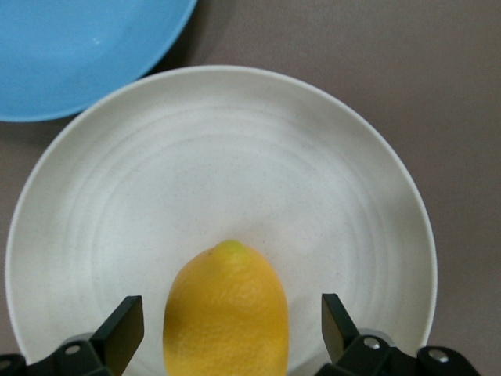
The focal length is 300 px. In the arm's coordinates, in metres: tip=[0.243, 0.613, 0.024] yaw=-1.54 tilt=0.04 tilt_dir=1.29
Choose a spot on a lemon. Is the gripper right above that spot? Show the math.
Lemon: at (227, 324)
Where the gripper would land: (232, 299)
Offset right in the image ≈ 0.001 m
Offset up in the image ≈ 0.004 m
Image right, in the arm's axes = (cos(yaw), sin(yaw)) = (cos(-1.54), sin(-1.54)) = (0.031, -1.000)
Image up, in the arm's axes = (-sin(yaw), cos(yaw)) = (1.000, 0.031)
Move = offset right × image right + offset up × image up = 0.001 × (0.031, -1.000) + 0.004 × (1.000, 0.031) = (0.004, -0.001) m
Goal = tip + move = (0.243, 0.613) + (0.004, -0.001) = (0.247, 0.612) m
Distance to move = √(0.004² + (-0.001)²) = 0.004 m
Lined up (within 0.02 m)? 0.004 < 0.02, so yes
